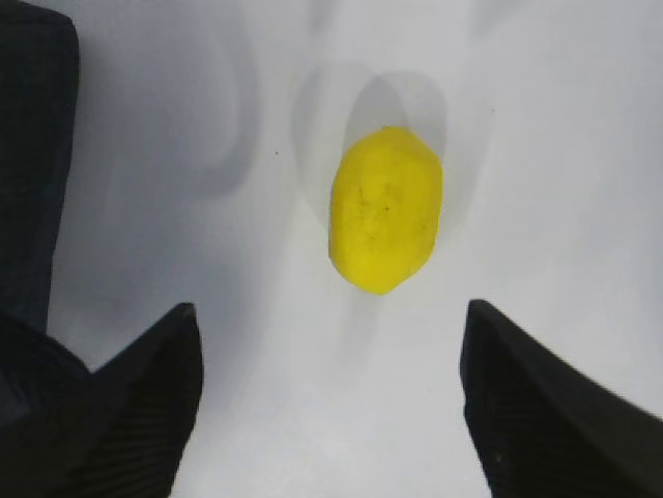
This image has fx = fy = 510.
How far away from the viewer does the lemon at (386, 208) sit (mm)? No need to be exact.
194mm

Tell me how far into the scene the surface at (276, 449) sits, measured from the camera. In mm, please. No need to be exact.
263mm

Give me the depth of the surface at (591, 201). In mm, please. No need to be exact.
234mm

